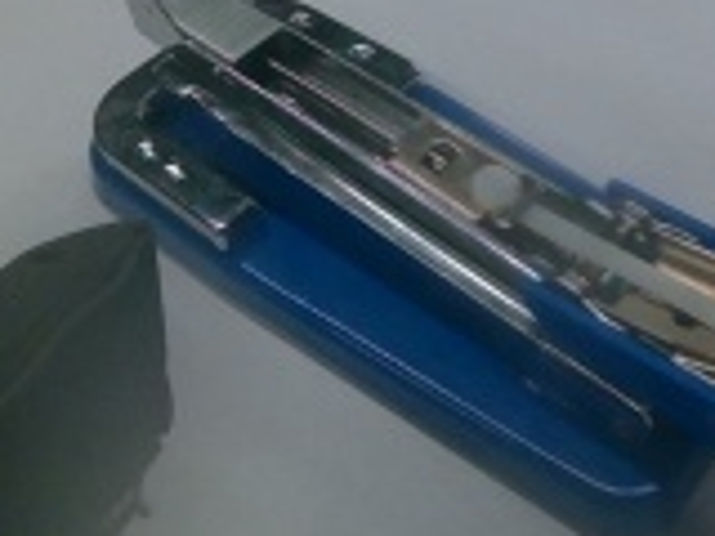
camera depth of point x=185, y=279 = 0.188 meters.
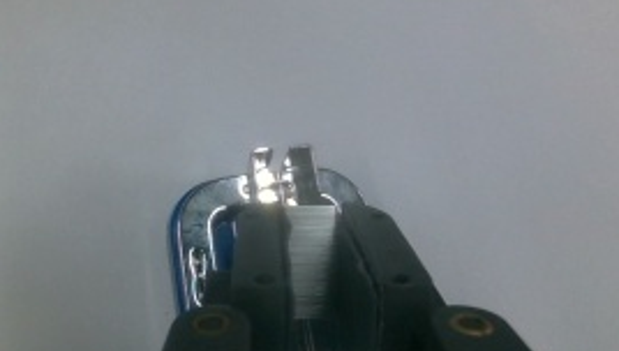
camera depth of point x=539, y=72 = 0.192 meters.
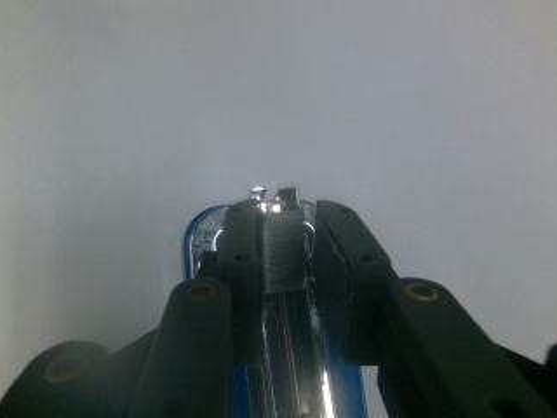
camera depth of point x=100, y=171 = 0.148 meters.
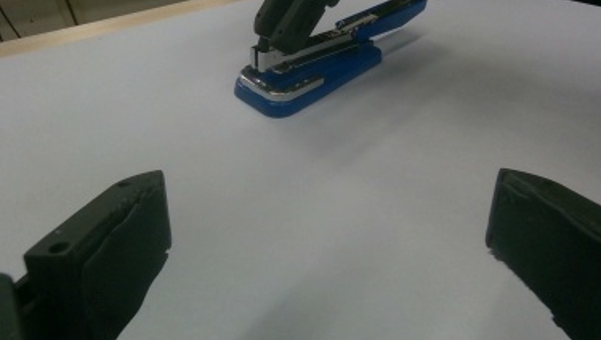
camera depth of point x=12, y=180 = 0.194 meters.
